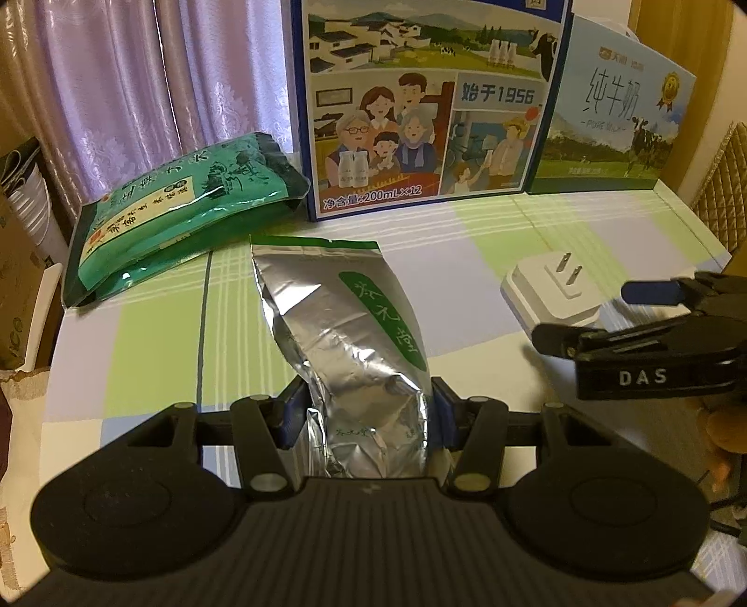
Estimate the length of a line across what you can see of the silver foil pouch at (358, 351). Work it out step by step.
True span ≈ 5.5 cm
Endpoints: (293, 367), (420, 336)
Span in the image = √((420 - 293)² + (367 - 336)²) = 131 px
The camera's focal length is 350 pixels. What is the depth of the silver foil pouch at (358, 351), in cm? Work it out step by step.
Depth = focal length × true span / span in the image = 350 × 5.5 / 131 = 14.7 cm
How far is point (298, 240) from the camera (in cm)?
16.6
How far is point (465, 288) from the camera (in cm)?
24.7
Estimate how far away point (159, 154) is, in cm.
96.5
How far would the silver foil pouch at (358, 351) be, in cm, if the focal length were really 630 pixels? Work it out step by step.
Depth = focal length × true span / span in the image = 630 × 5.5 / 131 = 26.5 cm
